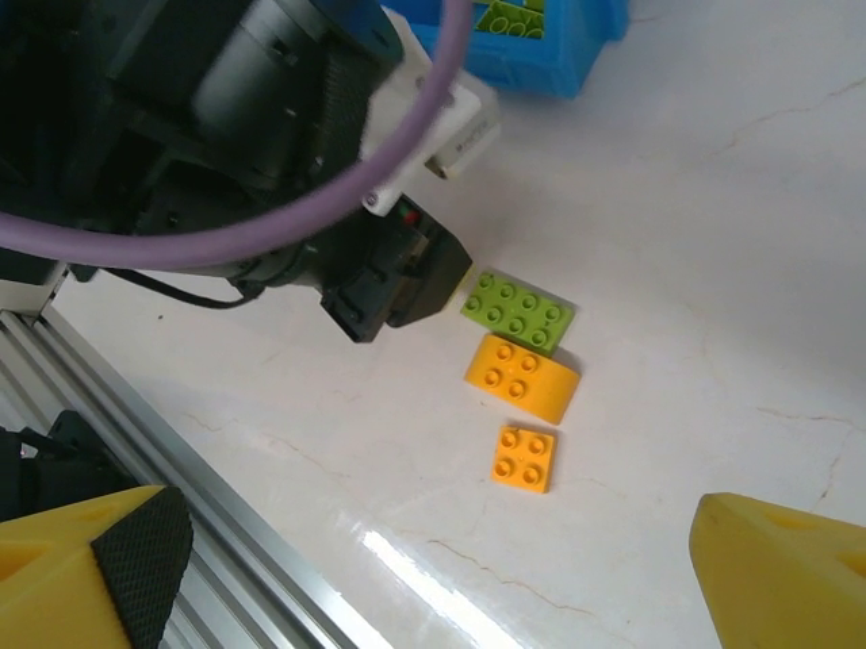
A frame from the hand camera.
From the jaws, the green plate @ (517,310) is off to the right as seen in the photo.
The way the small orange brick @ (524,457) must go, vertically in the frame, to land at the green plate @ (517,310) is up.
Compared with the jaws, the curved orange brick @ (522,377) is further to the right in the image.
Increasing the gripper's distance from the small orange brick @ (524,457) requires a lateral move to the left.
